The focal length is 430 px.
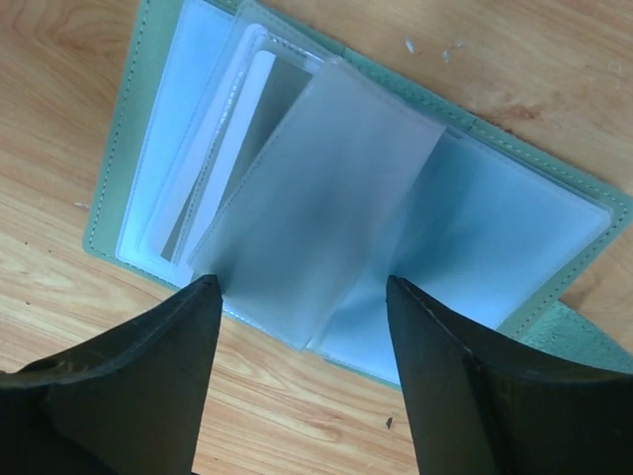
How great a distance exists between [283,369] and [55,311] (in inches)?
3.85

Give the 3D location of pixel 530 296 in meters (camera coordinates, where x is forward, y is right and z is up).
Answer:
(0.149, 0.075, -0.021)

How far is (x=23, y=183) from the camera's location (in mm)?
151

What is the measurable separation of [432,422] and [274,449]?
4.68 inches

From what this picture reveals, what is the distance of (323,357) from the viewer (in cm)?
17.0

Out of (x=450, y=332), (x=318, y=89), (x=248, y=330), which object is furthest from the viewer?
(x=248, y=330)

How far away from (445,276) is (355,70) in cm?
7.4

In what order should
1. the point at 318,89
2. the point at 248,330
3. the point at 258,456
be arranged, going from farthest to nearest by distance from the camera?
1. the point at 258,456
2. the point at 248,330
3. the point at 318,89

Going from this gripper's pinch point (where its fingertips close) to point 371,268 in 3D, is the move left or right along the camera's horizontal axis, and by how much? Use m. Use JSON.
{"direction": "right", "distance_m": 0.027}

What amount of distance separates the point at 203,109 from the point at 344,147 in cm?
4.5

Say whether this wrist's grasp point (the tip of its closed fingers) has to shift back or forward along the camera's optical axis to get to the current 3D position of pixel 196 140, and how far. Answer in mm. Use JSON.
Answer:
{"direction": "back", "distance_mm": 18}

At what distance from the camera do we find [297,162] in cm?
12.4

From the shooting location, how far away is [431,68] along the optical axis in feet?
0.411

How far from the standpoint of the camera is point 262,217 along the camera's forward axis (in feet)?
0.434

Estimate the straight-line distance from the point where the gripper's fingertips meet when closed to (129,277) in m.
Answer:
0.066

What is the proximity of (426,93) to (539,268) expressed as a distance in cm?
7.0

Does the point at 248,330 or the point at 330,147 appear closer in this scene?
the point at 330,147

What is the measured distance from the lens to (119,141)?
0.460ft

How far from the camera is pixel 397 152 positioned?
121 millimetres

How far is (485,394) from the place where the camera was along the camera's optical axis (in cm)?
7.1

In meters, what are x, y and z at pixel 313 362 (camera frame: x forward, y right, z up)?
(0.174, -0.002, -0.051)

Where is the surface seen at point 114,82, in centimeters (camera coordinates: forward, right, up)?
(13.4, -6.5, 5.0)

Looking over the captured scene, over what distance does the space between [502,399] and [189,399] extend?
76mm

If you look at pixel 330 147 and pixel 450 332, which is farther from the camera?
pixel 330 147

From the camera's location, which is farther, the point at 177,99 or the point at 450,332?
the point at 177,99

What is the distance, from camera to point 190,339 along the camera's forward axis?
109 mm

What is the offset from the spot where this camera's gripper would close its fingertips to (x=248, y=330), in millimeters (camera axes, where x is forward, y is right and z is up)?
(20, -18, -20)
